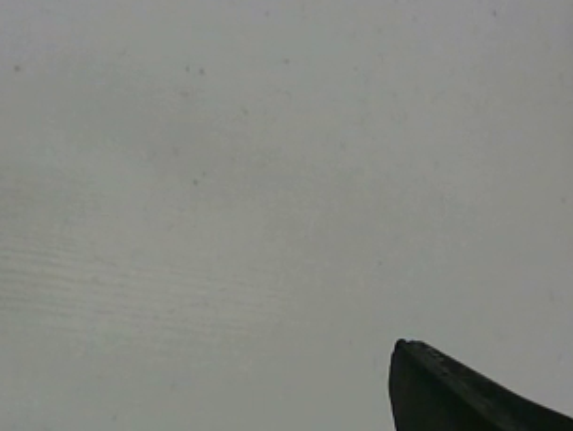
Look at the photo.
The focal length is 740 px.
[request] I'm trying to figure out if the surface at <521, 217> or the surface at <181, 117> is closer to the camera. Which? Return JSON.
[reply] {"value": "surface at <181, 117>"}
[request] how far is it the surface at <543, 29> to the surface at <263, 89>
[mm] Return JSON.
[reply] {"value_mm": 221}
[request] quick q: the surface at <543, 29> farther from cam than the surface at <263, 89>? Return JSON.
[reply] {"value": true}
[request] What's the camera depth reading for the surface at <438, 32>, in mm? Return JSON.
[reply] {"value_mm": 466}
